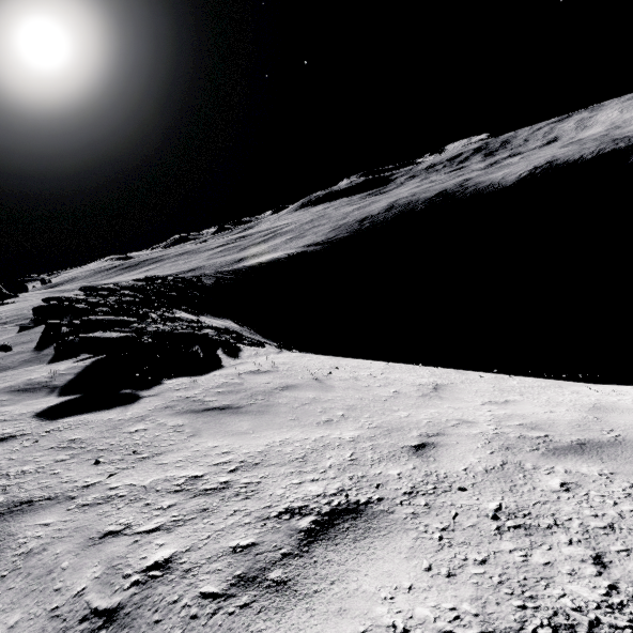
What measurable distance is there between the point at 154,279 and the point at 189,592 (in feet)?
121

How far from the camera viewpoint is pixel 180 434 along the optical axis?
3938mm

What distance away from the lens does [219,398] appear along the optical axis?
17.0 ft

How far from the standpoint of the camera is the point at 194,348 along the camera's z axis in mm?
9064

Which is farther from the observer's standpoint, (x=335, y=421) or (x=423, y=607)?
(x=335, y=421)

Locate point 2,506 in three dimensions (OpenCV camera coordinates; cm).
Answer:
(-216, 131, 236)

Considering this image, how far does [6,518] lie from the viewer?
2.19 meters

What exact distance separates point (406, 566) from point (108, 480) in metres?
2.39

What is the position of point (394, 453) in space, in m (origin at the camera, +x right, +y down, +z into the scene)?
(0.68, 1.22, 3.05)

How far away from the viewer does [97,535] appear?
1933 mm

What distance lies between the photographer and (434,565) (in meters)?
1.55

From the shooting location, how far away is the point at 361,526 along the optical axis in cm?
189

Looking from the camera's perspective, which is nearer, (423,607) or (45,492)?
(423,607)

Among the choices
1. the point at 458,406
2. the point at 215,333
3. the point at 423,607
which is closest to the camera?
the point at 423,607

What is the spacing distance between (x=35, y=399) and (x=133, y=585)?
6033mm

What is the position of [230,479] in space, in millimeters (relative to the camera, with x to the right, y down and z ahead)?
(-663, 1254, 2643)

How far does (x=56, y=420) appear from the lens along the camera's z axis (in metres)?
4.40

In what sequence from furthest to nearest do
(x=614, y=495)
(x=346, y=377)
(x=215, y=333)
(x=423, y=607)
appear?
1. (x=215, y=333)
2. (x=346, y=377)
3. (x=614, y=495)
4. (x=423, y=607)

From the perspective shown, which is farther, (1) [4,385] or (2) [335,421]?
(1) [4,385]

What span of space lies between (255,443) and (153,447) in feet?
3.53

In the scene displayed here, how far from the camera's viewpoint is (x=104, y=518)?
2127 mm

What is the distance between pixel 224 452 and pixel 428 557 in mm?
2229

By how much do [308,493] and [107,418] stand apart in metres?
3.29
